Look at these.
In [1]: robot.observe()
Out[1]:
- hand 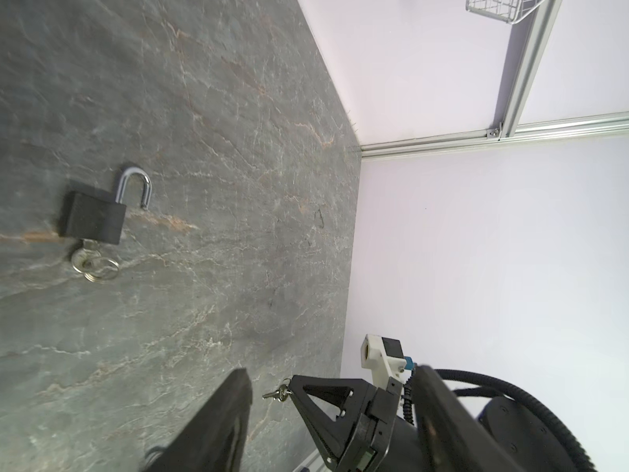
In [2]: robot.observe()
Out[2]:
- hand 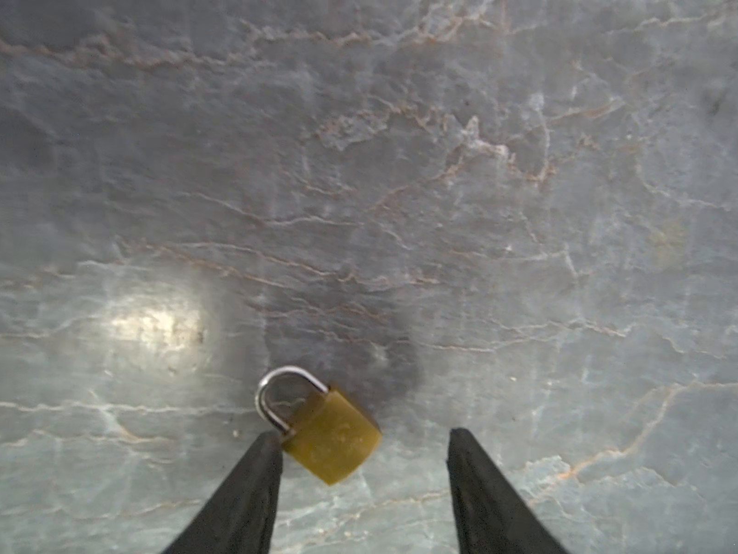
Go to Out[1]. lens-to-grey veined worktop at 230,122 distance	31.0 cm.
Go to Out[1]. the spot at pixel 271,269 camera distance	38.6 cm.
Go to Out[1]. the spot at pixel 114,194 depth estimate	20.6 cm.
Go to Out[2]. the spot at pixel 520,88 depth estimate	10.3 cm.
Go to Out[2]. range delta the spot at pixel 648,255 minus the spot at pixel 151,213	5.3 cm.
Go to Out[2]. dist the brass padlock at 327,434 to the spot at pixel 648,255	14.6 cm.
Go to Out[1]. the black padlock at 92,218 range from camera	18.4 cm.
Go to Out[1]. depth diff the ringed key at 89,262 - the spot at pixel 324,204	-36.7 cm.
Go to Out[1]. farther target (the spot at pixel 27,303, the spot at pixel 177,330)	The spot at pixel 177,330.
